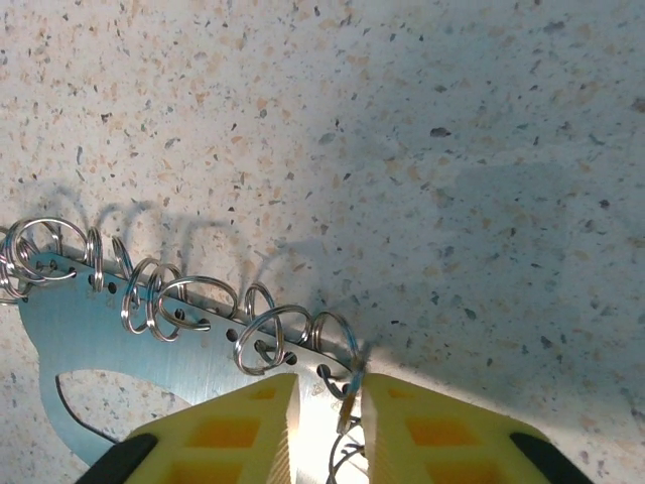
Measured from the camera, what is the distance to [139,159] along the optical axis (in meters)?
0.129

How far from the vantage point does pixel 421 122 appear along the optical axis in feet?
0.310

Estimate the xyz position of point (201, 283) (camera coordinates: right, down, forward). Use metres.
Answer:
(-0.039, 0.012, 0.125)

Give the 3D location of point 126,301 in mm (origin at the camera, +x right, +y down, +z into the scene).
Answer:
(-67, 19, 133)

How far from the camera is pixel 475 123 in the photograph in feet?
0.296

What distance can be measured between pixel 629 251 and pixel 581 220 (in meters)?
0.011

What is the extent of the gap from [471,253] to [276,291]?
5.4cm

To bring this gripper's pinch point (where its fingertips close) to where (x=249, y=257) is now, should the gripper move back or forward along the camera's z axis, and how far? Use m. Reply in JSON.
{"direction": "forward", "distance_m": 0.024}

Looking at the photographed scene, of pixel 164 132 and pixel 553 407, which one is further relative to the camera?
pixel 164 132

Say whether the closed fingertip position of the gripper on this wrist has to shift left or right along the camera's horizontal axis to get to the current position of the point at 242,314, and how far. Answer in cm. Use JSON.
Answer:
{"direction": "left", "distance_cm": 2.6}

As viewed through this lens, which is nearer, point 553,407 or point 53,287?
point 553,407

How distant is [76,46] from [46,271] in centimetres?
8.2

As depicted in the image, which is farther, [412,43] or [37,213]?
[37,213]

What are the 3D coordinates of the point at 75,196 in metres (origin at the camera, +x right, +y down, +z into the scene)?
(-0.091, -0.018, 0.142)

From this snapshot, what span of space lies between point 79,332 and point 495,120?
0.509 ft

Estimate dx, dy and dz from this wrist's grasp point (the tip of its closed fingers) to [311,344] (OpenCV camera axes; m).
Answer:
(-0.005, -0.007, 0.018)

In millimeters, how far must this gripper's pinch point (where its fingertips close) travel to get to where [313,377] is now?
18

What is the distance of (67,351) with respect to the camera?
151 millimetres

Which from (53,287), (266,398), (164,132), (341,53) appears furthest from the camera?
(53,287)

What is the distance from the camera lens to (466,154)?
91 mm

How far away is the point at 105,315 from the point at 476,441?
13.0 centimetres

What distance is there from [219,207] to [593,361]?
0.103 meters

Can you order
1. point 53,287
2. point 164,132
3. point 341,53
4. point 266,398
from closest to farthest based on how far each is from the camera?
point 266,398, point 341,53, point 164,132, point 53,287

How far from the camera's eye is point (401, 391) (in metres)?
0.079

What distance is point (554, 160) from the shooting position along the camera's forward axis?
0.278ft

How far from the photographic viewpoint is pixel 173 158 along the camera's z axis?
0.406 feet

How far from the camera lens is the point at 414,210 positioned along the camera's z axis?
0.319 ft
